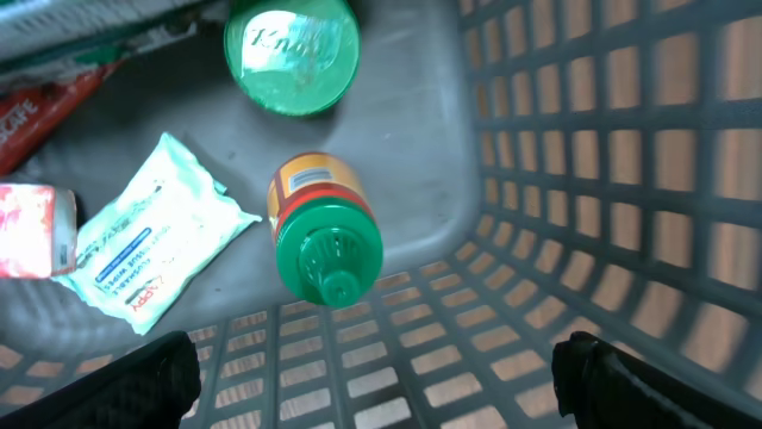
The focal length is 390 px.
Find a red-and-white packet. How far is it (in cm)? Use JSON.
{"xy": [38, 206], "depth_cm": 22.7}
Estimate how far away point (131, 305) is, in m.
0.253
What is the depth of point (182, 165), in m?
0.247
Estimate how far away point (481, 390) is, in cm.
18.6
